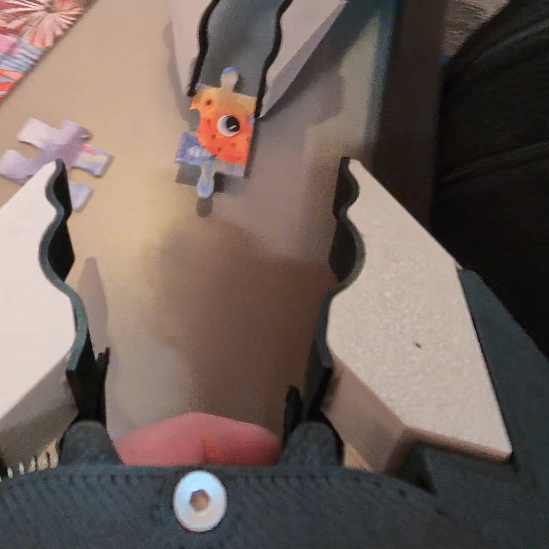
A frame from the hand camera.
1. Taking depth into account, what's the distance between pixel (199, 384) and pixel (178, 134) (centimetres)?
12.3cm
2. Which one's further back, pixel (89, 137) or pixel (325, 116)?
pixel (325, 116)
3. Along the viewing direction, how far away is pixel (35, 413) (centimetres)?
6.4cm
